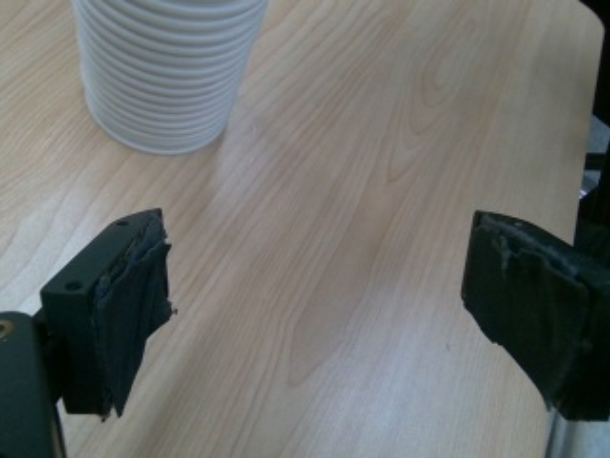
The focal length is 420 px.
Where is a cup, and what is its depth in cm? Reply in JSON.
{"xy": [166, 48], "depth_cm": 14.4}
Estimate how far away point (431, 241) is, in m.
0.232
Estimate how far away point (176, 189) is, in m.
0.197
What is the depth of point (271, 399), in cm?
17.1
